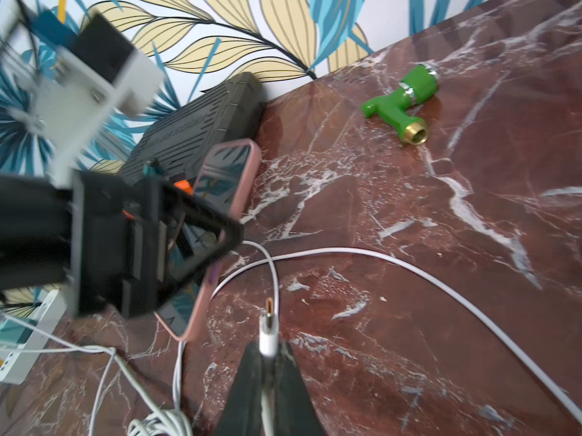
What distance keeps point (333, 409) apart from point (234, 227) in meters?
0.15

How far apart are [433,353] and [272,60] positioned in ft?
1.70

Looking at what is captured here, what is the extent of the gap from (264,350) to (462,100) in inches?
13.54

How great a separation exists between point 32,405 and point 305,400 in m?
0.57

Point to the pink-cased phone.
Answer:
[225, 166]

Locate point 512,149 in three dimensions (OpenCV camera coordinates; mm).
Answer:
(201, -59, 246)

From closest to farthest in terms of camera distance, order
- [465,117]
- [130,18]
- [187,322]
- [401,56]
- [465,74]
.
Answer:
[187,322] → [465,117] → [465,74] → [401,56] → [130,18]

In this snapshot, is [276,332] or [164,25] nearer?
[276,332]

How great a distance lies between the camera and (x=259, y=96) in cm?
50.4

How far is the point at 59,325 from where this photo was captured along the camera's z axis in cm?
45.6

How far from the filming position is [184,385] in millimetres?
263

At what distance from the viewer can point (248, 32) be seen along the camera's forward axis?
0.46 meters

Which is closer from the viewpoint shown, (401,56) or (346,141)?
(346,141)

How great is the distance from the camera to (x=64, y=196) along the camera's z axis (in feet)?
0.38

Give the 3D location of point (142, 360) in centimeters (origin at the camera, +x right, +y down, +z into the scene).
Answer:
(-20.0, 17.7, 31.0)

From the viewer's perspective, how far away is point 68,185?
0.375 feet

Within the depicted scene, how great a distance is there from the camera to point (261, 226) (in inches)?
13.47

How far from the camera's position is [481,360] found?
178mm
